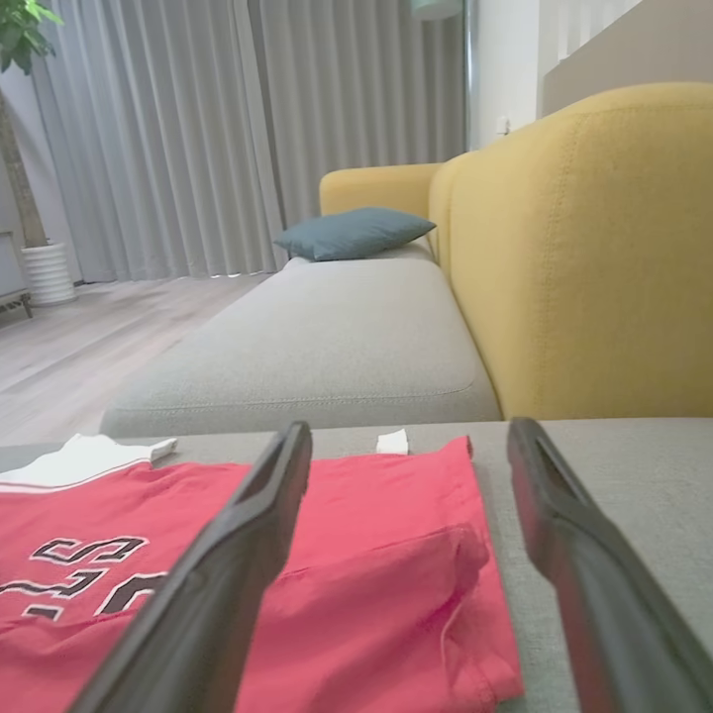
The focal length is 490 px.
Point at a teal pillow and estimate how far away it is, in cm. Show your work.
Pixel: (347, 236)
Opposite edges: (285, 249), (424, 219)
Size in pixels = sqrt((424 - 285)^2 + (249 - 219)^2) = 142 px
Actual size ≈ 53.0 cm
Distance = focal length * actual size / size in pixels = 490 * 53.0 / 142 = 182.9 cm
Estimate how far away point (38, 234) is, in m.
3.051
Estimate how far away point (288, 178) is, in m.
3.535
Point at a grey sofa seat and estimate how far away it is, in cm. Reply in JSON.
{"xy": [338, 350], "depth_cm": 73.1}
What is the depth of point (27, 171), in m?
3.150
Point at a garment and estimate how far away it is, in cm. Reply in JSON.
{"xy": [382, 637], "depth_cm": 22.0}
